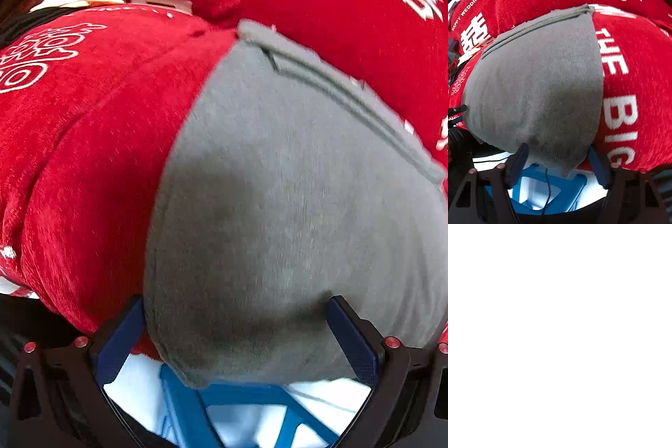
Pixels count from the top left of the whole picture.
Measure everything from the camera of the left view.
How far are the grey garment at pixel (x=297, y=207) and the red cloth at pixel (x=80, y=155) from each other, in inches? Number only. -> 5.4
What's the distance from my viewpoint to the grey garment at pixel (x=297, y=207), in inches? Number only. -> 4.6
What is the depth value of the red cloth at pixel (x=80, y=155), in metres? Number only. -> 0.106
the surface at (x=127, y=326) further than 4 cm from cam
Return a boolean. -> True
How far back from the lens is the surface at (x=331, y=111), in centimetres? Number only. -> 16.0
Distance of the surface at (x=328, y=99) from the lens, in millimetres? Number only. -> 168
